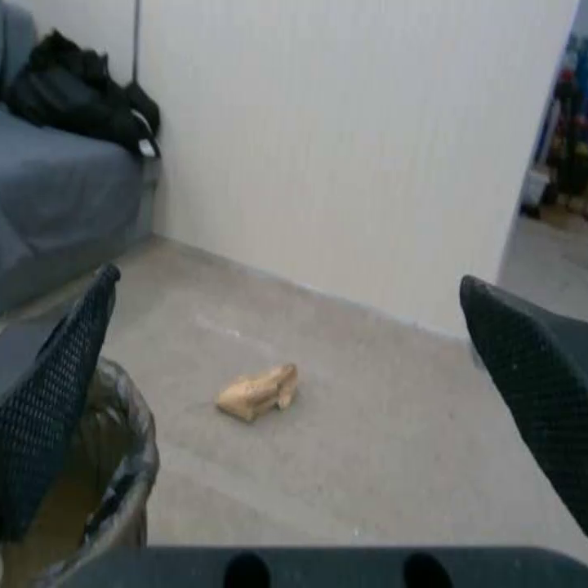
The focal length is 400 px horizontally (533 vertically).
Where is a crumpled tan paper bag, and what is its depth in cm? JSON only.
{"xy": [259, 390], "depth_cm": 84.6}
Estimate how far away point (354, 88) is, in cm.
127.4
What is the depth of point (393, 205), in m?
1.321
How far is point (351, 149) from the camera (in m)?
1.318
